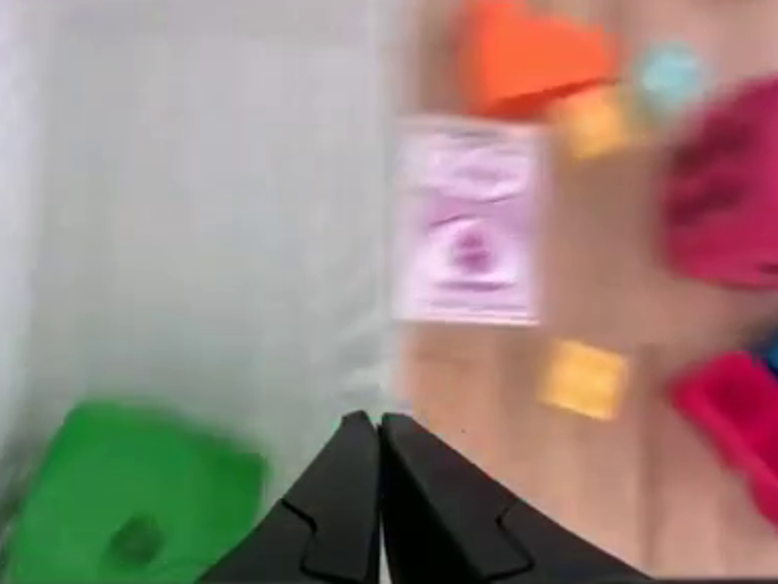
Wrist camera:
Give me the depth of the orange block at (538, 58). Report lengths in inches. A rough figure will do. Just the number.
12
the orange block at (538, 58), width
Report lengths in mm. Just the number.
45
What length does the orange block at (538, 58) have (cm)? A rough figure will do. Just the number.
7
